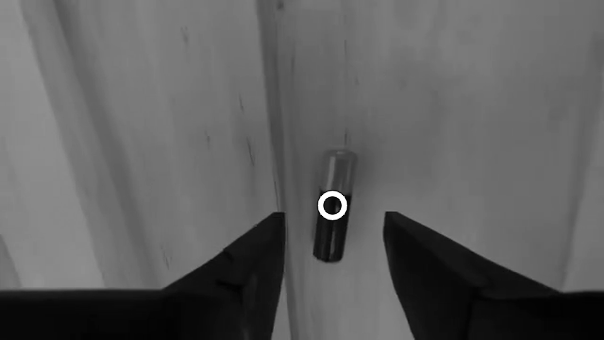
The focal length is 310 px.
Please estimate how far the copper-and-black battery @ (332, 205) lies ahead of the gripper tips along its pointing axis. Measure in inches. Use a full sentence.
The gripper's remaining advance to be level with the copper-and-black battery @ (332, 205) is 0.8 inches.
